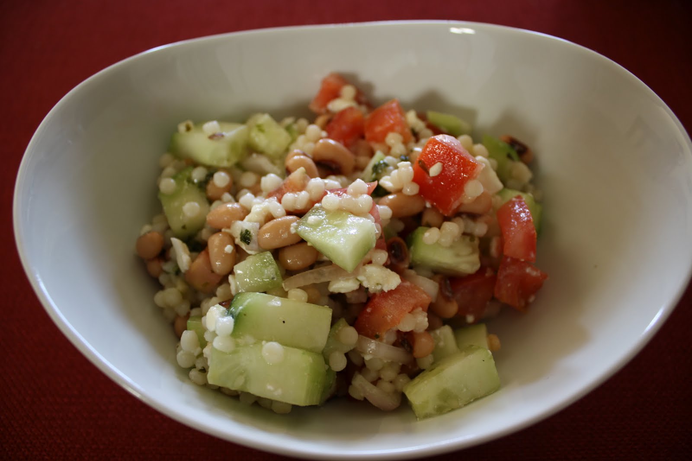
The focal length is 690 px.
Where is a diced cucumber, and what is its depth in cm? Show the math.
Pixel: (273, 375)
Edges: (209, 364), (330, 382)
Size in pixels = √((330 − 209)² + (382 − 364)²) = 122 px
Physical size ≈ 2.4 cm
Distance = focal length × physical size / size in pixels = 690 × 2.4 / 122 = 13.6 cm
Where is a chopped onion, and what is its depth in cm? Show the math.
Pixel: (316, 276)
Edges: (283, 283), (352, 274)
Size in pixels = √((352 − 283)² + (283 − 274)²) = 70 px
Physical size ≈ 1.5 cm
Distance = focal length × physical size / size in pixels = 690 × 1.5 / 70 = 14.8 cm
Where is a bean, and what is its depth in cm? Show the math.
Pixel: (403, 204)
Edges: (379, 201), (425, 207)
Size in pixels = √((425 − 379)² + (207 − 201)²) = 46 px
Physical size ≈ 1.0 cm
Distance = focal length × physical size / size in pixels = 690 × 1.0 / 46 = 15.0 cm
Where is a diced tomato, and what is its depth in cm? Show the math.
Pixel: (448, 173)
Edges: (443, 214), (446, 135)
Size in pixels = √((446 − 443)² + (214 − 135)²) = 79 px
Physical size ≈ 1.8 cm
Distance = focal length × physical size / size in pixels = 690 × 1.8 / 79 = 15.7 cm
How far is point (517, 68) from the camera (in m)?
0.17
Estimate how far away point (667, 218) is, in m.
0.14
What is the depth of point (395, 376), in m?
0.15
